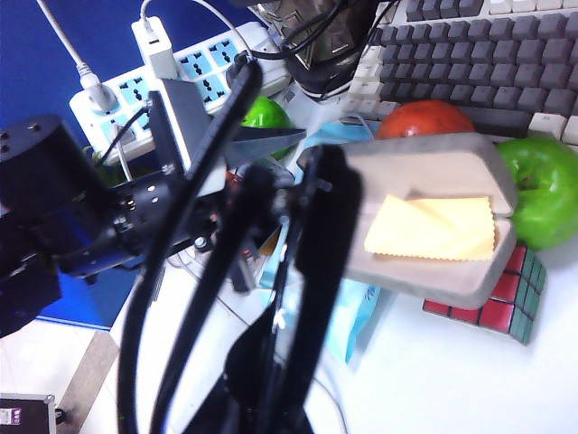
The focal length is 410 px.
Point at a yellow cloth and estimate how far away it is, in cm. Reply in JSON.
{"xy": [422, 228], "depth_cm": 28.6}
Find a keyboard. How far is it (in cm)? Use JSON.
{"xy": [498, 59], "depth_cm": 33.5}
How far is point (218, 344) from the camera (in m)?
0.494
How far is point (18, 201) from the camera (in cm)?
25.7
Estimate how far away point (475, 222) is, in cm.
26.7
